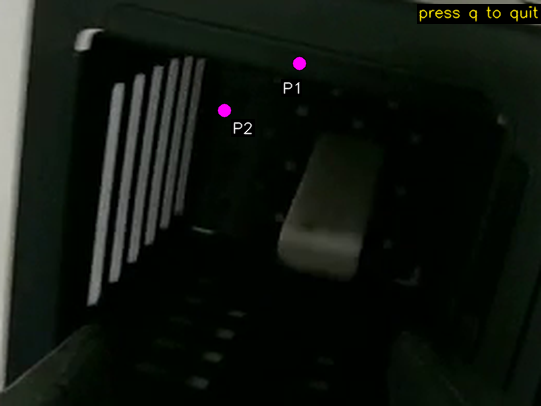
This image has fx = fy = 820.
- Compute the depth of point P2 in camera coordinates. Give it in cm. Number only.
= 25.9
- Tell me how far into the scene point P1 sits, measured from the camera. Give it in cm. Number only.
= 13.8
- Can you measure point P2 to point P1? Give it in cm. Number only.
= 12.3
